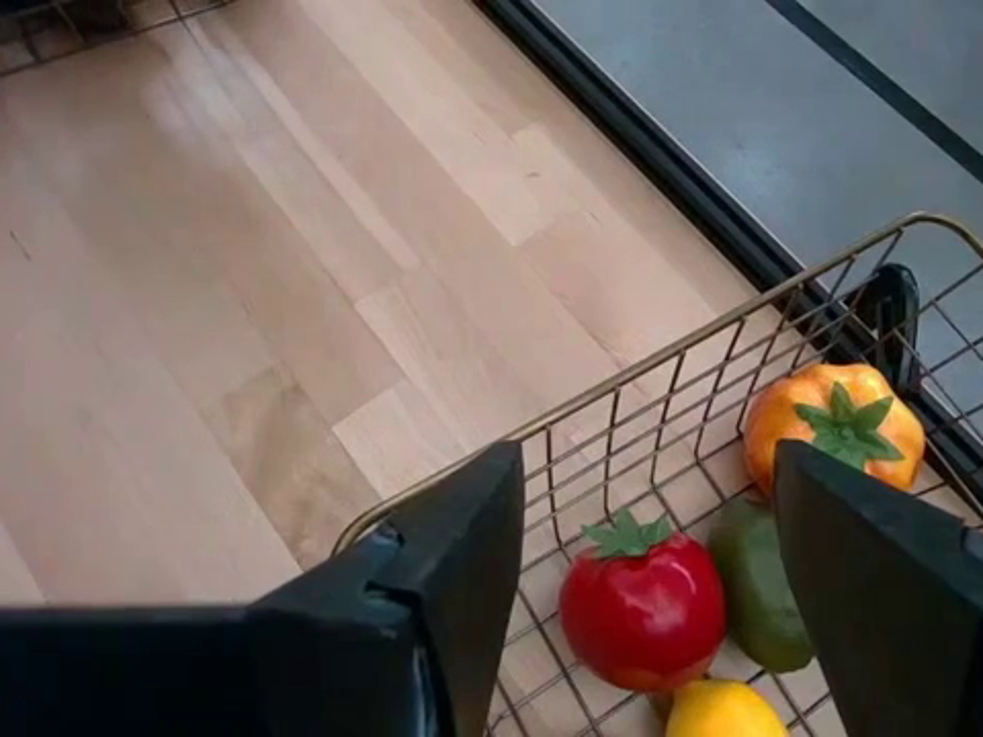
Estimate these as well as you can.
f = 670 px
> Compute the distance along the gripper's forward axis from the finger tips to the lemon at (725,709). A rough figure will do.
12 centimetres
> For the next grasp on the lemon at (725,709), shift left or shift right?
right
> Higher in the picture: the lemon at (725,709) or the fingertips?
the fingertips
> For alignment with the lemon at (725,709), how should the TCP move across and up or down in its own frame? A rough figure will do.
5 centimetres to the right / 18 centimetres down
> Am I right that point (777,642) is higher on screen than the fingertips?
no
